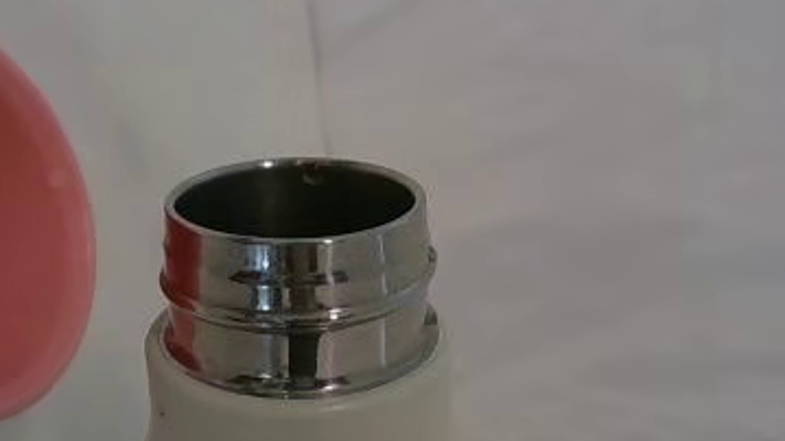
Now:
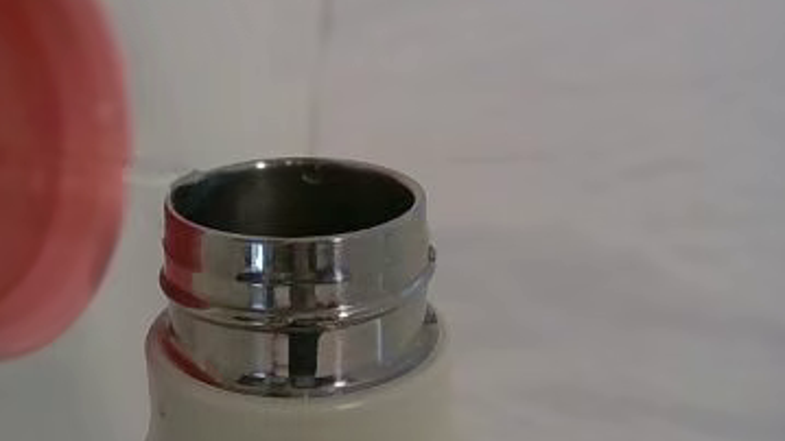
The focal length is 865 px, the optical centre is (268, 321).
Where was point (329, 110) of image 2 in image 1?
[336, 143]
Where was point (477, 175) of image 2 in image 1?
[494, 172]
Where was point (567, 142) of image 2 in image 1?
[576, 119]
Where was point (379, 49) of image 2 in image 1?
[371, 73]
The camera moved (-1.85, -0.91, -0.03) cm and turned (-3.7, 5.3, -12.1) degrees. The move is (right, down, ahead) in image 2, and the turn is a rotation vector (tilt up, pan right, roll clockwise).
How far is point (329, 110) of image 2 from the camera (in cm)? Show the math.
Match in image 1: (336, 143)
Lens distortion: small
With the camera's turn undone = (336, 143) rotated by (3.7, -5.3, 12.1) degrees = (299, 95)
Parallax in x = 299 - 329 = -30 px
Pixels from centre = 299 - 268 = 31 px
Depth = (focal length * move right - pixels from centre * move ahead) / parallax = (865 * (-1.85) - 31 * (-0.03)) / (-30) = (-1600.25 - (-0.93)) / (-30) = -1599.32 / (-30) = 53.3 cm
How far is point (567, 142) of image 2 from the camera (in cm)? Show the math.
Match in image 1: (576, 119)
Lens distortion: small
With the camera's turn undone = (576, 119) rotated by (3.7, -5.3, 12.1) degrees = (533, 127)
Parallax in x = 533 - 567 = -34 px
Pixels from centre = 533 - 268 = 265 px
Depth = (focal length * move right - pixels from centre * move ahead) / parallax = (865 * (-1.85) - 265 * (-0.03)) / (-34) = (-1600.25 - (-7.95)) / (-34) = -1592.3 / (-34) = 46.8 cm
